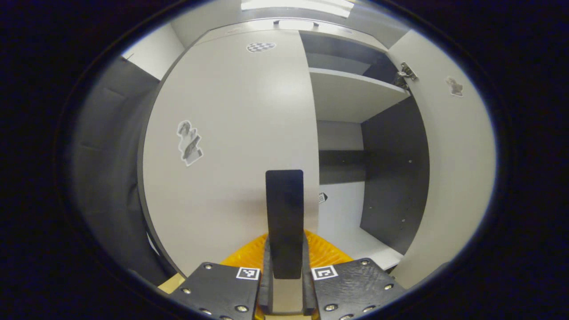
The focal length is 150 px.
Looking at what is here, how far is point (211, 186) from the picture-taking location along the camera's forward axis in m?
0.162

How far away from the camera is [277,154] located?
0.538ft

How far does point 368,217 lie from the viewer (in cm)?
24.1

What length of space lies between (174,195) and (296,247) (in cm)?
18.6

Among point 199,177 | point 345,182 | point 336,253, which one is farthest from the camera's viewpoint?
point 345,182

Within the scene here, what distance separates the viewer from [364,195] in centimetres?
27.1

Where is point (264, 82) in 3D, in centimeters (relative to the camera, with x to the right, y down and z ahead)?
(-2.7, -12.8, 17.1)

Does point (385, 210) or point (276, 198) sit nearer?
point (276, 198)

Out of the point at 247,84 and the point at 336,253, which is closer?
the point at 336,253

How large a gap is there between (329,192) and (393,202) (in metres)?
0.133

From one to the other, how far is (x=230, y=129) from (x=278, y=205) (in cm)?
12.5

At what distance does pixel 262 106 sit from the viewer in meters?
0.168

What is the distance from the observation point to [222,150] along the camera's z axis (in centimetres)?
16.5

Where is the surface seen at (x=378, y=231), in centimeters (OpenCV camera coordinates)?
(18.1, 15.0, 19.8)

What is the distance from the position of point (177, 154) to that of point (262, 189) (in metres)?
0.139

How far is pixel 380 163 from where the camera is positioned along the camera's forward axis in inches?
8.66

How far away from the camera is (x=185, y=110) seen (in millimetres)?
168

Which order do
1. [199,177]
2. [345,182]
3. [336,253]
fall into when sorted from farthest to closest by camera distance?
[345,182] > [199,177] > [336,253]

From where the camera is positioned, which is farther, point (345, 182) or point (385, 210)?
point (345, 182)

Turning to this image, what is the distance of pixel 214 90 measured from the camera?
0.170 meters

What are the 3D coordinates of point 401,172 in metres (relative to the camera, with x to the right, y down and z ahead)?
(0.182, 0.017, 0.164)

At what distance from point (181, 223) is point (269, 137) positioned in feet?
0.653

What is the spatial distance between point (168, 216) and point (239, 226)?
0.428 ft
